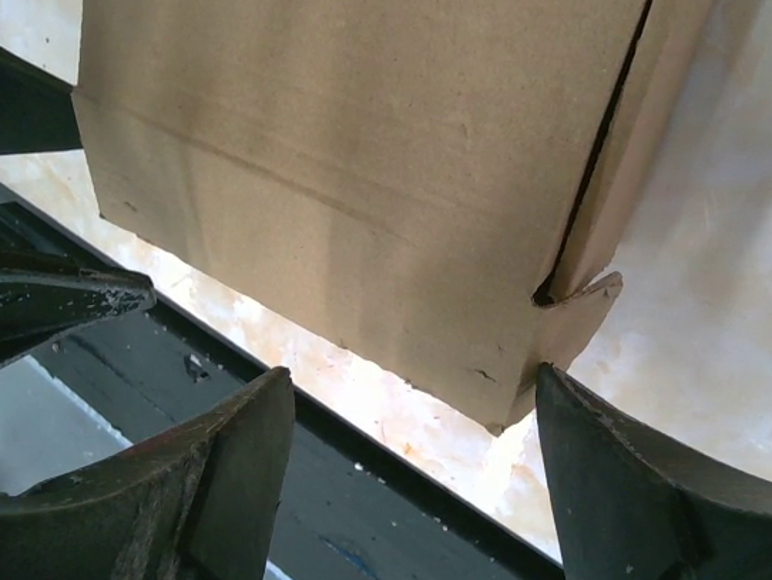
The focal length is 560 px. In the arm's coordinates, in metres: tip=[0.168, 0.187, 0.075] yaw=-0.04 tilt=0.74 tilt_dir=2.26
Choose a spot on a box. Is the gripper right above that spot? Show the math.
Box: pixel (399, 147)
Going straight down, the gripper lands at: (431, 365)
Offset right in the image ~ -0.008 m
Offset up in the image ~ 0.059 m
Image right, in the arm's axes = (cos(yaw), sin(yaw)) = (cos(-0.04), sin(-0.04)) = (0.999, -0.040)
Image up, in the arm's axes = (-sin(yaw), cos(yaw)) = (0.040, 0.999)
Move = offset right * image right + offset up * image up = -0.008 * (0.999, -0.040) + 0.059 * (0.040, 0.999) = (-0.006, 0.059) m
New position = tip + move = (0.168, 0.187) + (-0.006, 0.059) = (0.162, 0.246) m
Distance to move = sqrt((-0.006)**2 + 0.059**2) = 0.059 m
Lined up (within 0.02 m)? 0.059 >= 0.02, so no
